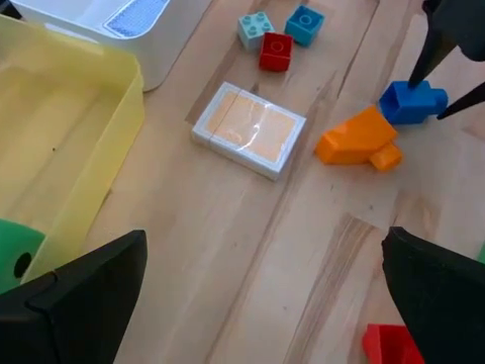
Input: If this photo were mirrored left to right, would the blue brick at column 412, row 101 end up on the right half?
Output: no
Input: Should a planner that only sees the left half of the picture be able to grasp the blue brick at column 412, row 101?
Output: no
